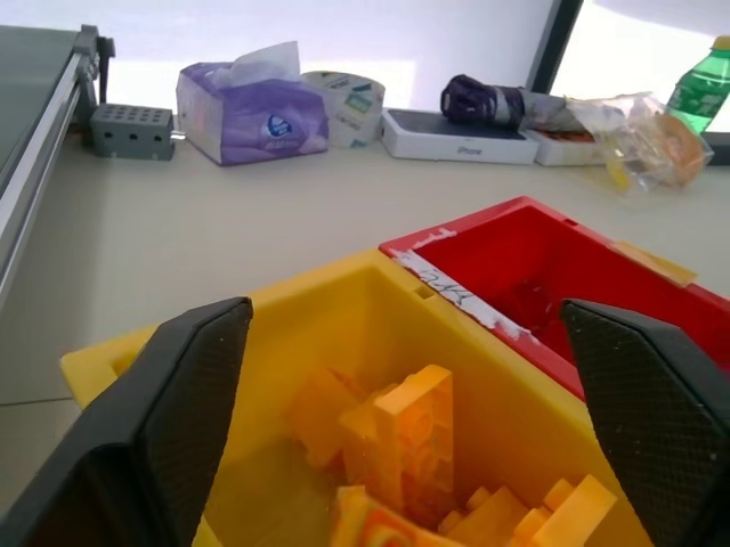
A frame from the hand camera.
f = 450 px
Of pixel (695, 403) and pixel (67, 40), the one farther from the camera is pixel (67, 40).
The camera depth at pixel (217, 114) is 0.39 m.
Compared with pixel (161, 373), pixel (349, 514) is farther from the lens by 0.08 m.
